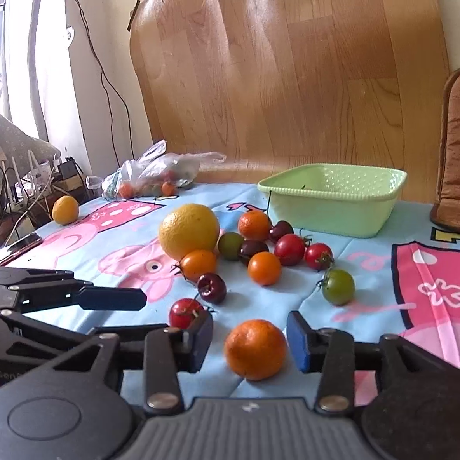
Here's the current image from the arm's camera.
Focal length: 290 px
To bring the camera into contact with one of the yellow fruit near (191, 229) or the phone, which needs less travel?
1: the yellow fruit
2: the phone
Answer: 1
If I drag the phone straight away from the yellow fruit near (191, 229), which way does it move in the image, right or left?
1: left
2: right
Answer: 1
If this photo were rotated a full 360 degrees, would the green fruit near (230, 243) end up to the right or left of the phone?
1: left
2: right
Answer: 2
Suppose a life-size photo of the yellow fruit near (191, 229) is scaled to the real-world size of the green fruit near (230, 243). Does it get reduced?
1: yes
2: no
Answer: 1
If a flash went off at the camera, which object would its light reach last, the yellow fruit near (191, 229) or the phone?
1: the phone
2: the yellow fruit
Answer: 1
